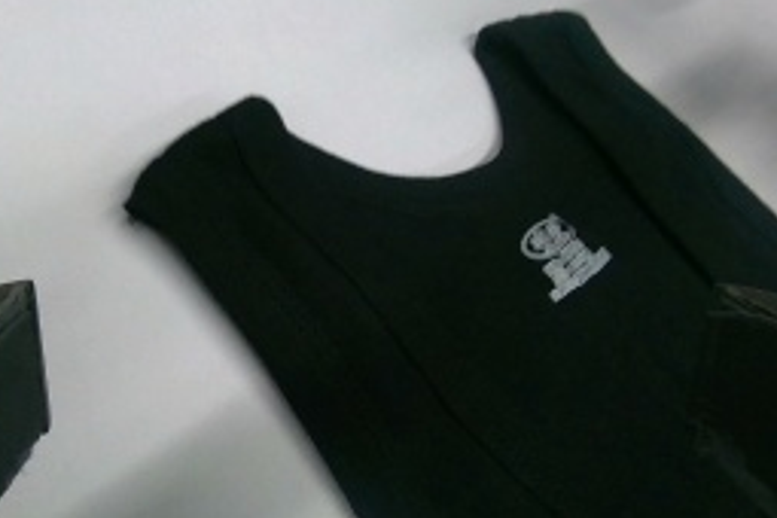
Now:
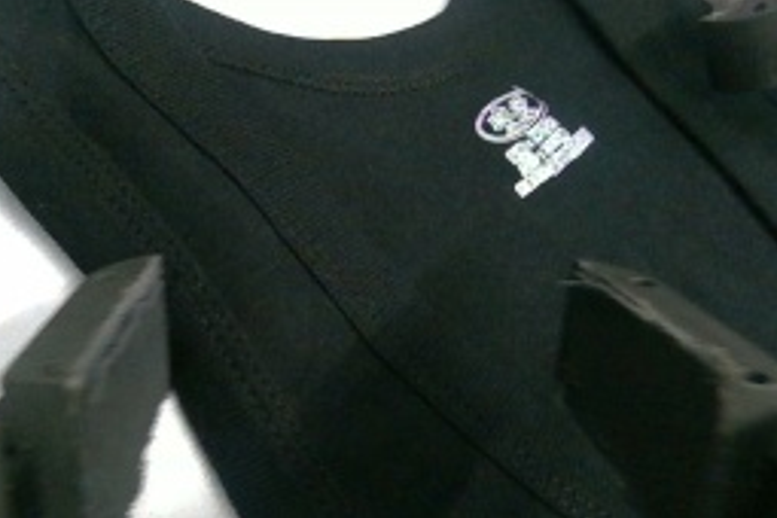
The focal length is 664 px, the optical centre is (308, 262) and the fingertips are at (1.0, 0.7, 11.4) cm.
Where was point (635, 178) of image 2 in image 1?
[642, 289]
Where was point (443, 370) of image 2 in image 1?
[499, 429]
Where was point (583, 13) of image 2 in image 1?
[605, 155]
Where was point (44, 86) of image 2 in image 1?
[225, 214]
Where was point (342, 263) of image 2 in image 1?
[429, 347]
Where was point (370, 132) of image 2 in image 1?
[444, 249]
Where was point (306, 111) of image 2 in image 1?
[399, 232]
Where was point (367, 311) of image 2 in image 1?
[447, 383]
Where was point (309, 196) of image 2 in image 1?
[405, 299]
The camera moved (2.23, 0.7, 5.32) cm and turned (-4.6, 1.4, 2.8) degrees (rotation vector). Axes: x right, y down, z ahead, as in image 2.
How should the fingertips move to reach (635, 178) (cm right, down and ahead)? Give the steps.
Same point in image 1: (642, 289)
Lens distortion: small
With the camera's turn undone = (642, 289) rotated by (4.6, -1.4, -2.8) degrees = (622, 220)
Shift in y = 220 - 178 = 42 px
Pixels from centre = 220 - 262 = -42 px
Depth = (focal length * move down - pixels from centre * move ahead) / shift = (664 * 0.7 - (-42) * 5.32) / 42 = (464.8 - (-223.44)) / 42 = 688.24 / 42 = 16.4 cm
Right of the camera = (x - centre x) * depth / focal length = (635 - 308) * 16.4 / 664 = 8.1 cm
Down from the camera = (y - centre y) * depth / focal length = (178 - 262) * 16.4 / 664 = -2.1 cm
Offset = (right, down, depth) - fingertips = (8.1, -2.1, 16.4) - (1.0, 0.7, 11.4) = (7.1, -2.8, 5.0) cm
Between the fingers? no
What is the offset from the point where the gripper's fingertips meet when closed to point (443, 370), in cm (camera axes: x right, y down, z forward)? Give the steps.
Same point in image 1: (499, 429)
Lens distortion: small
With the camera's turn undone = (499, 429) rotated by (4.6, -1.4, -2.8) degrees = (485, 364)
Shift in x = 485 - 443 = 42 px
Pixels from centre = 485 - 308 = 177 px
Depth = (focal length * move right - pixels from centre * move ahead) / shift = (664 * 2.23 - 177 * 5.32) / 42 = (1480.72 - 941.64) / 42 = 539.08 / 42 = 12.8 cm
Right of the camera = (x - centre x) * depth / focal length = (443 - 308) * 12.8 / 664 = 2.6 cm
Down from the camera = (y - centre y) * depth / focal length = (370 - 262) * 12.8 / 664 = 2.1 cm
Offset = (right, down, depth) - fingertips = (2.6, 2.1, 12.8) - (1.0, 0.7, 11.4) = (1.6, 1.4, 1.4) cm
Between the fingers? maybe
